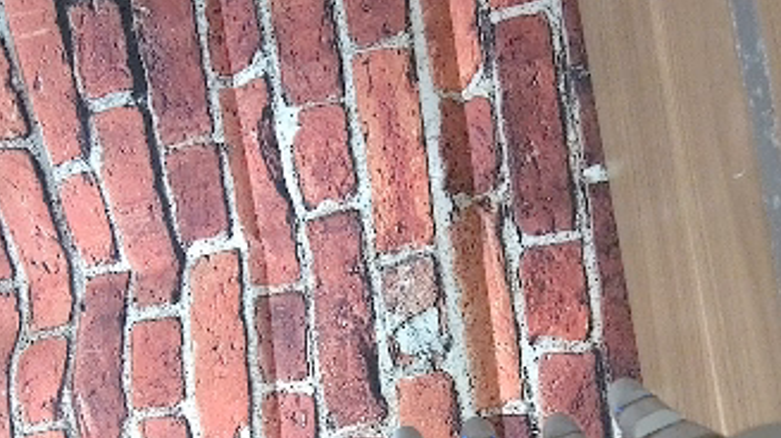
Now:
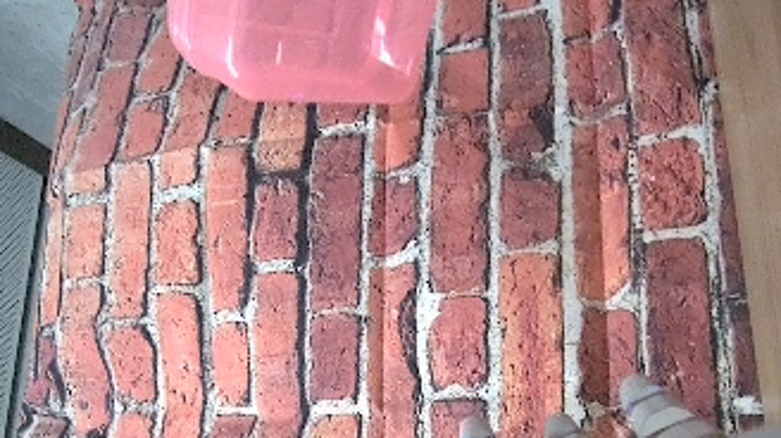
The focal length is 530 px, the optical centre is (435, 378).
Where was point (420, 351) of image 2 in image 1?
[286, 171]
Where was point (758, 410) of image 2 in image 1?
[604, 177]
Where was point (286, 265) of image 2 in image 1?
[125, 98]
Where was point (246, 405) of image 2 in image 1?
[116, 262]
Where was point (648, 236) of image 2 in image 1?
[495, 16]
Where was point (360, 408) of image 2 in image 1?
[237, 241]
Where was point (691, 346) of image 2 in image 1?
[543, 124]
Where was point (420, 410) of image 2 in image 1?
[296, 232]
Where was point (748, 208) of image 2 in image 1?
out of view
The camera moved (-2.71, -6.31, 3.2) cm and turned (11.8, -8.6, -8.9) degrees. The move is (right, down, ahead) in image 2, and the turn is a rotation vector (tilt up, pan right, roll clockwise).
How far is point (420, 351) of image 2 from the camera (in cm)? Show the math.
Same point in image 1: (286, 171)
Lens distortion: small, but non-square pixels can throw off triangulation
Depth ≈ 52.1 cm
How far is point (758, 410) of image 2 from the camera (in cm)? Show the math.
Same point in image 1: (604, 177)
Lens distortion: small, but non-square pixels can throw off triangulation
Depth ≈ 43.6 cm
